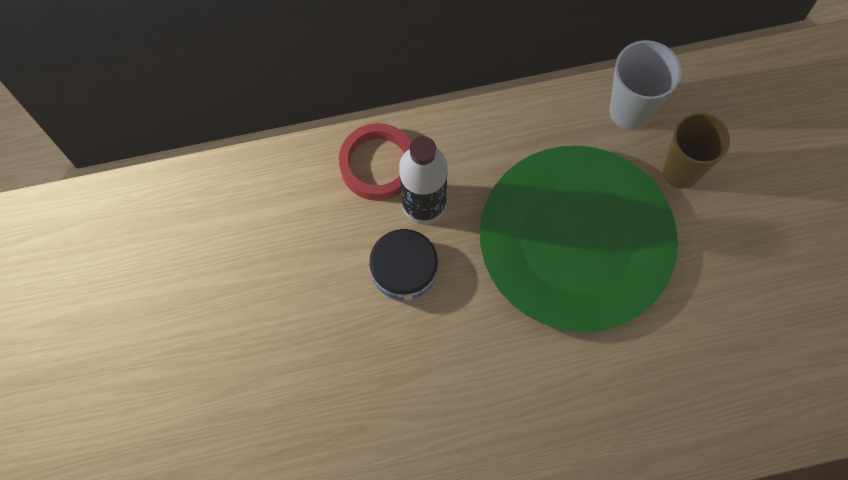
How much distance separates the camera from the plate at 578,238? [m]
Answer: 1.23
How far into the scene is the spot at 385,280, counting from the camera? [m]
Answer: 1.18
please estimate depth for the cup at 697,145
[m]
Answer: 1.24
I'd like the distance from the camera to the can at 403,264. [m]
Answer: 1.19
